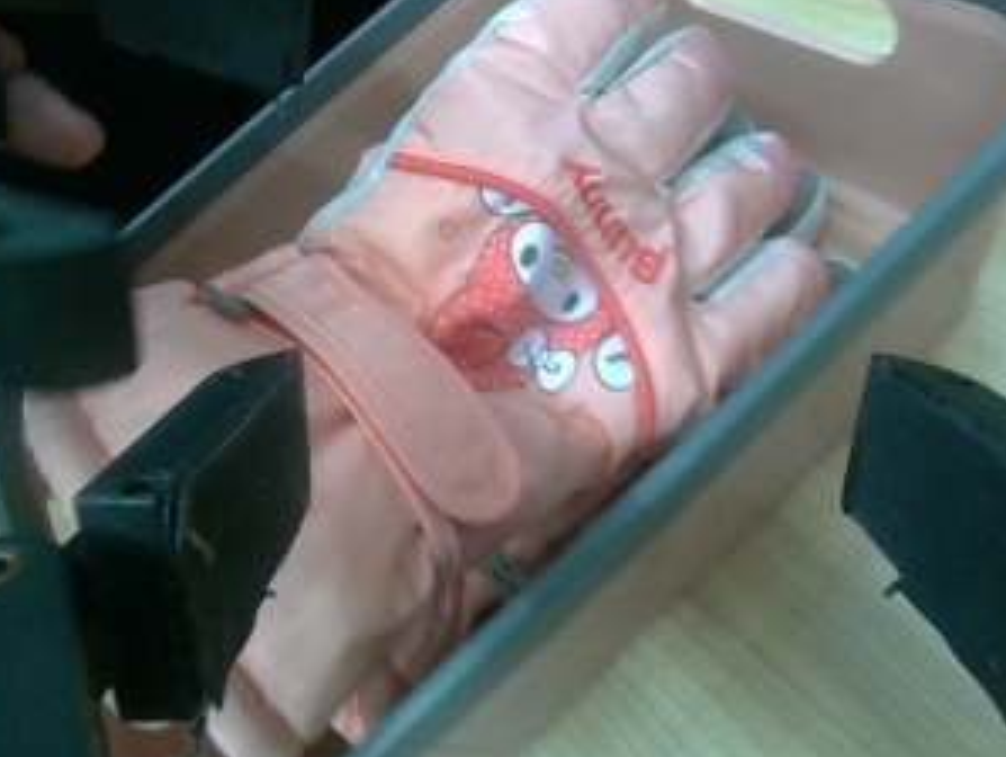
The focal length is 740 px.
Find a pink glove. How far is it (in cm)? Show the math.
Pixel: (528, 295)
Endpoints: (324, 211), (570, 525)
Apparent span = sqrt((570 - 324)^2 + (525 - 211)^2) = 399 px
True span: about 8.7 cm
Depth = focal length * true span / apparent span = 740 * 8.7 / 399 = 16.1 cm
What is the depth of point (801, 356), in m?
0.133
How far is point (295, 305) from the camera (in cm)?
13.9
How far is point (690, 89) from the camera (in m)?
0.179
